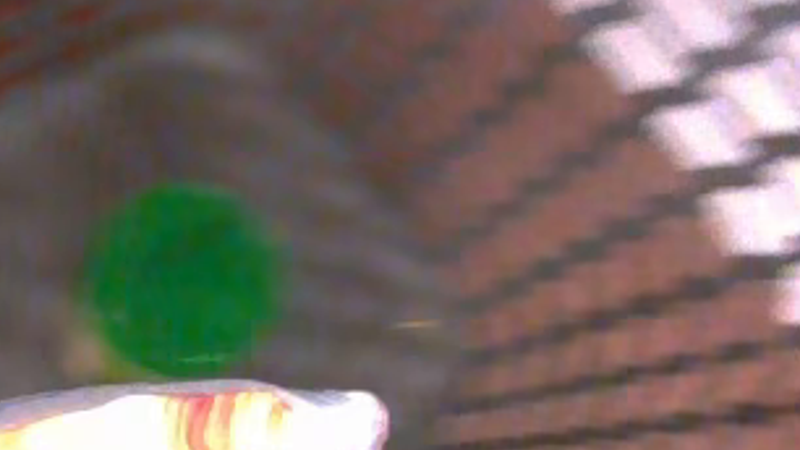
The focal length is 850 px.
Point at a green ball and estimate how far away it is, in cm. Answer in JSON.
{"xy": [184, 273], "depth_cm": 29.7}
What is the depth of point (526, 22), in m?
0.313
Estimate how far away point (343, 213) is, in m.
0.421
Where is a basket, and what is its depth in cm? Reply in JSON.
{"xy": [686, 79], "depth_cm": 28.1}
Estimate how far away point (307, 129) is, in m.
0.424
